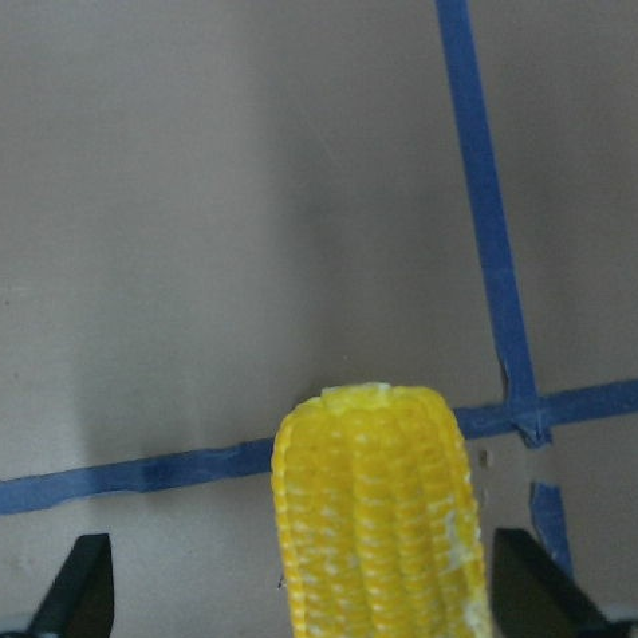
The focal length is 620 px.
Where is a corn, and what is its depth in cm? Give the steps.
Pixel: (371, 488)
Edges: (277, 530), (476, 507)
Size in pixels = sqrt((476 - 277)^2 + (530 - 507)^2) = 200 px
True size: about 5.0 cm
Depth = focal length * true size / size in pixels = 620 * 5.0 / 200 = 15.5 cm
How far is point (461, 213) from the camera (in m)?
0.194
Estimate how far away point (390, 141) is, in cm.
19.4
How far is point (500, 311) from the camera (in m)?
0.193
